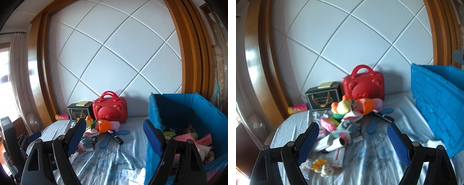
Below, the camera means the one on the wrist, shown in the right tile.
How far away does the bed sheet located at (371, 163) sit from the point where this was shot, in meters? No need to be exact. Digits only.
0.33
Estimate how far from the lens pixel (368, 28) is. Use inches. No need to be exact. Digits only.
25
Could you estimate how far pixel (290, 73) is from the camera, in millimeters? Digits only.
802
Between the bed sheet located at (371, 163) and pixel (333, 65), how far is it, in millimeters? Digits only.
715
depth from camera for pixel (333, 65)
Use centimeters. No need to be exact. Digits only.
77
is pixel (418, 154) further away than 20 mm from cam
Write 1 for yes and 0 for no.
1
